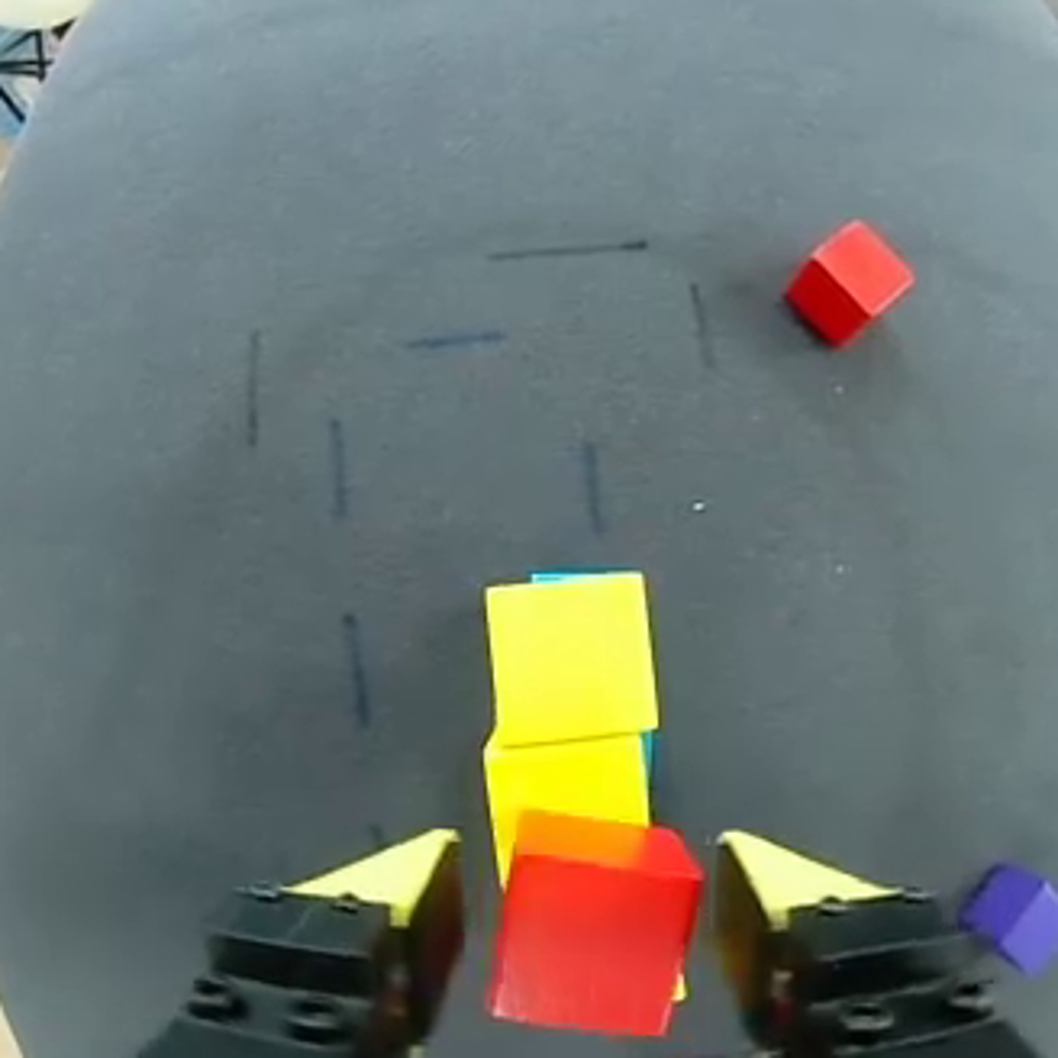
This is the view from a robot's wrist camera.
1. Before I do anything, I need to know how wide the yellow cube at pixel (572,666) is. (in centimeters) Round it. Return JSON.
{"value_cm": 3}
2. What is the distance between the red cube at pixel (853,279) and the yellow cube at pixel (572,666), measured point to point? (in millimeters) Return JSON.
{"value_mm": 169}
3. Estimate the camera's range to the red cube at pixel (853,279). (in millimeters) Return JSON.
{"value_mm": 202}
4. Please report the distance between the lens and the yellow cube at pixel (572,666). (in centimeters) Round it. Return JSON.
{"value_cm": 13}
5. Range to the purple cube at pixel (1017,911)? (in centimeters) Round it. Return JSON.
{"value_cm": 19}
